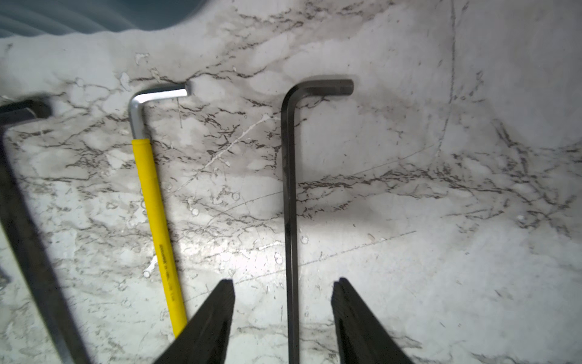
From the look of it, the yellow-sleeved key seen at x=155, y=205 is 0.129 metres from the camera.
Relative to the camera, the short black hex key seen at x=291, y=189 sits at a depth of 0.132 metres.
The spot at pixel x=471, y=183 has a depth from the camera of 0.135 metres.
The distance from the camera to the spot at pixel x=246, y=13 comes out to 0.116 metres.
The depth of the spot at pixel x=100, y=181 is 0.131 metres.
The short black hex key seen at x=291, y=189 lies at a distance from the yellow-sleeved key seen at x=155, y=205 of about 0.086 metres.
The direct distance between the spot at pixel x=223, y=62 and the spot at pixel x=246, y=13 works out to 0.028 metres.
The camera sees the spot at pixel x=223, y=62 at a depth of 0.120 metres.
